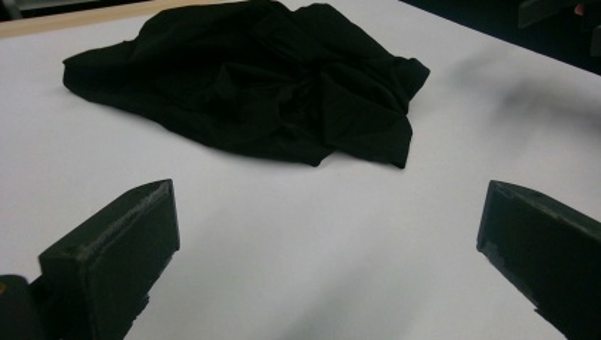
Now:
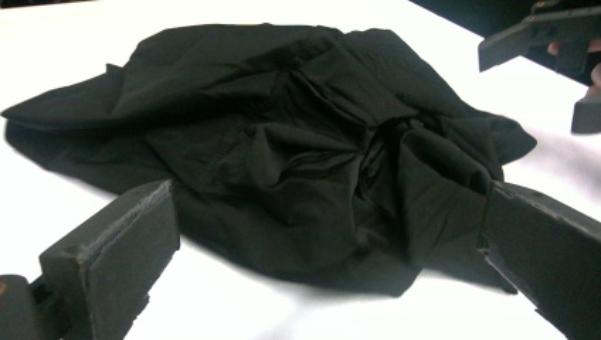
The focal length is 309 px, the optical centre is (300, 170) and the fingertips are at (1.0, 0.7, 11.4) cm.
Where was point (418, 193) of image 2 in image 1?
[331, 101]
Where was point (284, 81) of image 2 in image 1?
[242, 38]
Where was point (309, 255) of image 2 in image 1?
[250, 133]
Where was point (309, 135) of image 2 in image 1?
[257, 70]
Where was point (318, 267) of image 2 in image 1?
[255, 139]
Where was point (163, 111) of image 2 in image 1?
[161, 59]
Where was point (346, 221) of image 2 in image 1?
[273, 112]
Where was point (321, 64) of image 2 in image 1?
[264, 24]
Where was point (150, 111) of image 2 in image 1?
[153, 59]
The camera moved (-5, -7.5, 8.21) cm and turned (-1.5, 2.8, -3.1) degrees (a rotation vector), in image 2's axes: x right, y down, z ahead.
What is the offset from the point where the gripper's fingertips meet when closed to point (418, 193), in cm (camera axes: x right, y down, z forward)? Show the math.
In image 1: (331, 101)
Lens distortion: small
With the camera's turn undone = (331, 101) rotated by (1.5, -2.8, 3.1) degrees = (320, 94)
Parallax in y = 94 - 193 = -99 px
Pixels from centre = 94 - 170 = -76 px
Depth = (focal length * move down - pixels from centre * move ahead) / parallax = (309 * (-7.5) - (-76) * 8.21) / (-99) = (-2317.5 - (-623.96)) / (-99) = -1693.54 / (-99) = 17.1 cm
Right of the camera = (x - centre x) * depth / focal length = (418 - 300) * 17.1 / 309 = 6.5 cm
Down from the camera = (y - centre y) * depth / focal length = (193 - 170) * 17.1 / 309 = 1.3 cm
From the fingertips = (right, down, depth) - fingertips = (6.5, 1.3, 17.1) - (1.0, 0.7, 11.4) = (5.5, 0.6, 5.7) cm
Would closing now pinch that exact spot? no
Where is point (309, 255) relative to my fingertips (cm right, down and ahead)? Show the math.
In image 1: (250, 133)
Lens distortion: small
With the camera's turn undone = (250, 133) rotated by (1.5, -2.8, 3.1) degrees = (236, 121)
Parallax in y = 121 - 255 = -134 px
Pixels from centre = 121 - 170 = -49 px
Depth = (focal length * move down - pixels from centre * move ahead) / parallax = (309 * (-7.5) - (-49) * 8.21) / (-134) = (-2317.5 - (-402.29)) / (-134) = -1915.21 / (-134) = 14.3 cm
Right of the camera = (x - centre x) * depth / focal length = (309 - 300) * 14.3 / 309 = 0.4 cm
Down from the camera = (y - centre y) * depth / focal length = (255 - 170) * 14.3 / 309 = 3.9 cm
From the fingertips = (right, down, depth) - fingertips = (0.4, 3.9, 14.3) - (1.0, 0.7, 11.4) = (-0.6, 3.2, 2.9) cm
Would closing now pinch that exact spot? no
